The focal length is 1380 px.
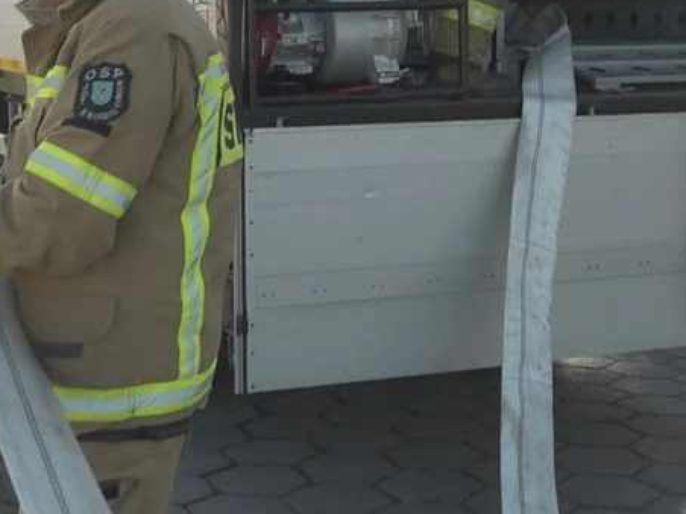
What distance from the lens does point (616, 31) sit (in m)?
5.99

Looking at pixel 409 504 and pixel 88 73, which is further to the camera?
pixel 409 504

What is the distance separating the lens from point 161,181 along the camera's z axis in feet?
8.31

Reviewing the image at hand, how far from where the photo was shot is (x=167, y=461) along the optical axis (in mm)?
2748

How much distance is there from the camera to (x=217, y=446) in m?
5.38

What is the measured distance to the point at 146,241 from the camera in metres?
2.53

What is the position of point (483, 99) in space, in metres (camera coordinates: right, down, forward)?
(0.42, -0.47, 4.09)

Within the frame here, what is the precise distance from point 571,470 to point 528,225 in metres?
1.49

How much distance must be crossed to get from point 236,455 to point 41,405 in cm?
273

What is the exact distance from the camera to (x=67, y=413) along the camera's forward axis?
8.61 feet

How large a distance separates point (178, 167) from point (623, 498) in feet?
9.30

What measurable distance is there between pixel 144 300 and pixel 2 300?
0.30m

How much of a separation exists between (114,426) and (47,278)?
0.31 m

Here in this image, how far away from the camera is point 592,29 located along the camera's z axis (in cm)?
613

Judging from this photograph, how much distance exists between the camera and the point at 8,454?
2.55 metres

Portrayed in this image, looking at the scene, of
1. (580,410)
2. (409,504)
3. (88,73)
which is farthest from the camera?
(580,410)

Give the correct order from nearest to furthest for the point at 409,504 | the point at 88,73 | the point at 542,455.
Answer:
the point at 88,73 → the point at 542,455 → the point at 409,504

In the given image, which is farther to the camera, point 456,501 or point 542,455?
point 456,501

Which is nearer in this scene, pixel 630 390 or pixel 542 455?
pixel 542 455

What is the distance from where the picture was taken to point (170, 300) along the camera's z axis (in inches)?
102

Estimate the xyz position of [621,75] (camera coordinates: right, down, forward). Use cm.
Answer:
(89, -59, 443)

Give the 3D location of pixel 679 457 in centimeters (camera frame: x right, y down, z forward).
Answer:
(126, 75, 532)

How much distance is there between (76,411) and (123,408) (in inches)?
3.6
